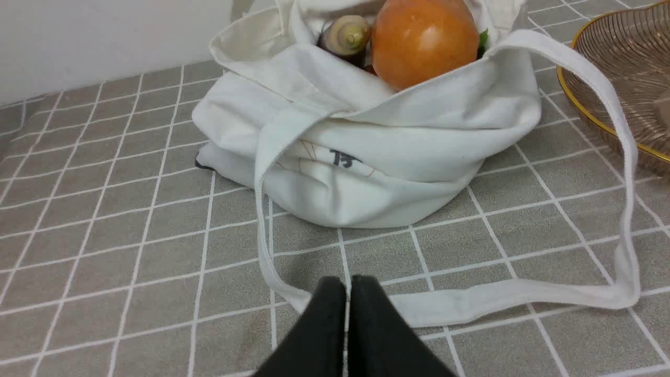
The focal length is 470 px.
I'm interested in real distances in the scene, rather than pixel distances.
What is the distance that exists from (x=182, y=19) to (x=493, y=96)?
13.82 inches

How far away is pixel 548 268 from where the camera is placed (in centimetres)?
26.9

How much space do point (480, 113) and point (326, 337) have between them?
8.66 inches

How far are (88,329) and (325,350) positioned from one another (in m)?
0.257

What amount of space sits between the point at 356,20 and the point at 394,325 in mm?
235

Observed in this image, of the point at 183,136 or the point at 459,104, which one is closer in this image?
the point at 459,104

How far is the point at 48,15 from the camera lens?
47.6 centimetres

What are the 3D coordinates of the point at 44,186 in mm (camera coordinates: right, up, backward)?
(-248, 7, -402)

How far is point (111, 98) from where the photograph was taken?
50.3 centimetres

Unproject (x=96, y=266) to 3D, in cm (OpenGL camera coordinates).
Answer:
(-16.3, -4.9, -32.3)

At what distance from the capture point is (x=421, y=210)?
300 millimetres

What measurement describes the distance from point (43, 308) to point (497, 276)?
281 mm

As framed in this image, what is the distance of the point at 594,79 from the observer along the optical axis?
8.99 inches

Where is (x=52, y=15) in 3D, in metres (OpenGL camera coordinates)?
(-0.286, 0.180, -0.476)

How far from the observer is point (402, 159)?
0.882 ft

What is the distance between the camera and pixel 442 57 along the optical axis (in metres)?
0.256

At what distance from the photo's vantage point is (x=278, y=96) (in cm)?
28.3

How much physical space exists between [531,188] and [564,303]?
9.1 centimetres

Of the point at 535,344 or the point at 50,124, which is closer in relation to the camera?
the point at 535,344

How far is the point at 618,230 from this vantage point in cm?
27.9

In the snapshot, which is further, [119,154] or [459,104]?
[119,154]

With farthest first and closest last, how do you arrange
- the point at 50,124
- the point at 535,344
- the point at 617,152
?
the point at 50,124
the point at 617,152
the point at 535,344

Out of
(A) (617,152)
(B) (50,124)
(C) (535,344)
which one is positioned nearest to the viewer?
(C) (535,344)
